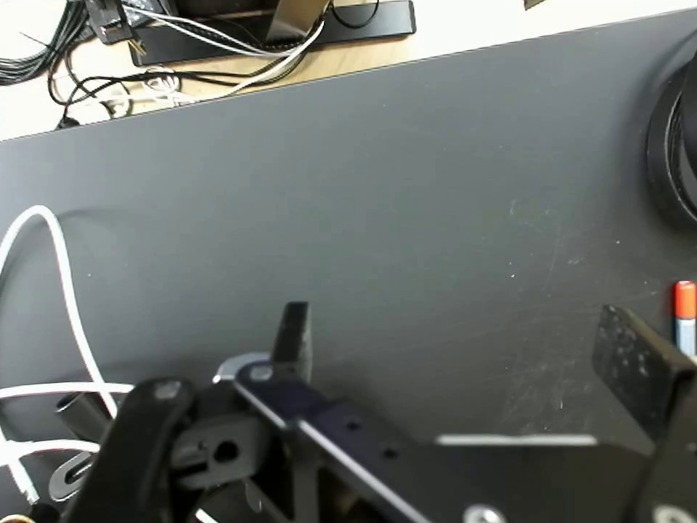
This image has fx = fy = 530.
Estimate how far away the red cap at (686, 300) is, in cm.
57.2
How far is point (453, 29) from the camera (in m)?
1.545
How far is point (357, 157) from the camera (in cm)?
46.5
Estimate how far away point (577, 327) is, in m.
0.554
